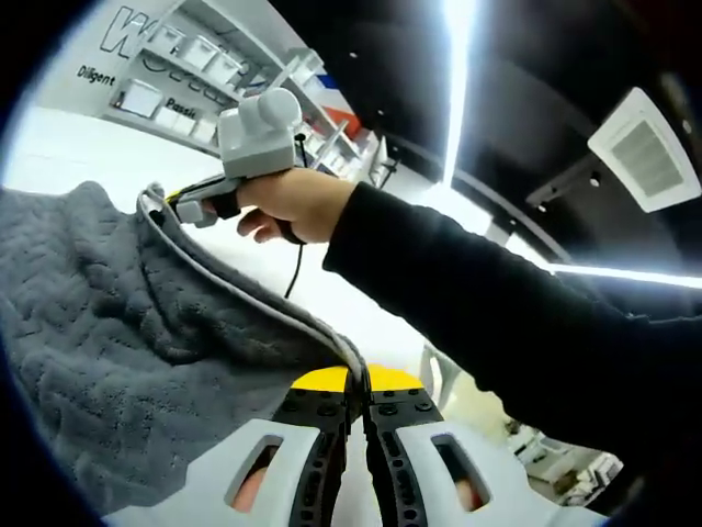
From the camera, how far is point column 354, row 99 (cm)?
359.0 cm

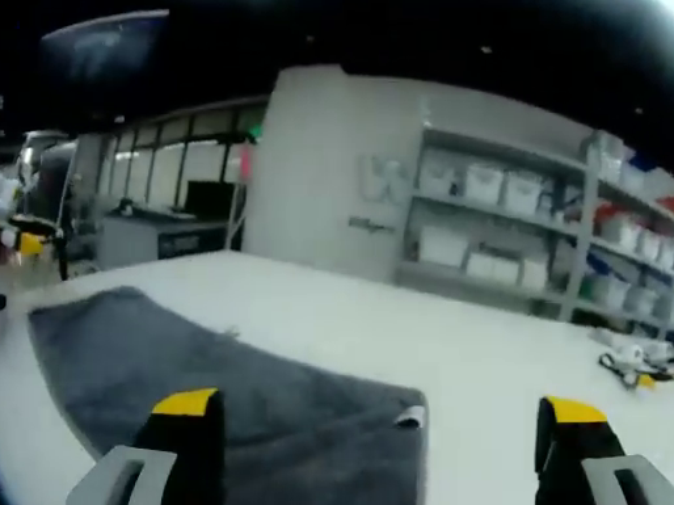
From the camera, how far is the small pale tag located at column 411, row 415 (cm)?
30.6 cm

